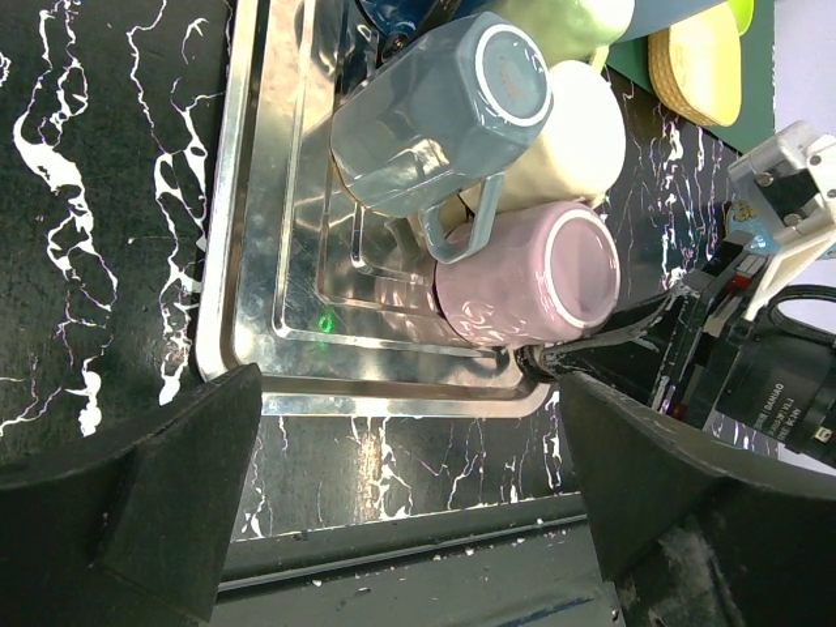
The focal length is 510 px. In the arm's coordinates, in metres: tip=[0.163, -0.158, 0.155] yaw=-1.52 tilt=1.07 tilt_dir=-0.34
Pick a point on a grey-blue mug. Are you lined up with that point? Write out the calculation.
Grey-blue mug: pixel (431, 118)
Spot straight below the gripper: (254, 369)
Gap right in the image: about 0.048 m
Gap up in the image: about 0.119 m
Image right, in the arm's axes = (cos(yaw), sin(yaw)) = (cos(-1.52), sin(-1.52)) = (0.051, -0.999)
Image up, in the arm's axes = (-sin(yaw), cos(yaw)) = (0.999, 0.051)
Move = gap right * image right + gap up * image up = 0.048 * (0.051, -0.999) + 0.119 * (0.999, 0.051) = (0.121, -0.042) m
Goal = tip + move = (0.163, -0.158) + (0.121, -0.042) = (0.284, -0.200) m
Distance to move = sqrt(0.121^2 + (-0.042)^2) = 0.128 m
Lined up (within 0.02 m)? 0.128 >= 0.02, so no
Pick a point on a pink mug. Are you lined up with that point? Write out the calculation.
Pink mug: pixel (529, 280)
Spot straight below the gripper: (254, 369)
Gap right in the image: about 0.124 m
Gap up in the image: about 0.052 m
Image right, in the arm's axes = (cos(yaw), sin(yaw)) = (cos(-1.52), sin(-1.52)) = (0.051, -0.999)
Image up, in the arm's axes = (-sin(yaw), cos(yaw)) = (0.999, 0.051)
Move = gap right * image right + gap up * image up = 0.124 * (0.051, -0.999) + 0.052 * (0.999, 0.051) = (0.058, -0.121) m
Goal = tip + move = (0.163, -0.158) + (0.058, -0.121) = (0.221, -0.279) m
Distance to move = sqrt(0.058^2 + (-0.121)^2) = 0.134 m
Lined up (within 0.02 m)? 0.134 >= 0.02, so no
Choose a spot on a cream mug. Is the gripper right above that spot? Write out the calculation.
Cream mug: pixel (575, 145)
Spot straight below the gripper: (254, 369)
Gap right in the image: about 0.155 m
Gap up in the image: about 0.133 m
Image right, in the arm's axes = (cos(yaw), sin(yaw)) = (cos(-1.52), sin(-1.52)) = (0.051, -0.999)
Image up, in the arm's axes = (-sin(yaw), cos(yaw)) = (0.999, 0.051)
Move = gap right * image right + gap up * image up = 0.155 * (0.051, -0.999) + 0.133 * (0.999, 0.051) = (0.141, -0.148) m
Goal = tip + move = (0.163, -0.158) + (0.141, -0.148) = (0.304, -0.306) m
Distance to move = sqrt(0.141^2 + (-0.148)^2) = 0.204 m
Lined up (within 0.02 m)? 0.204 >= 0.02, so no
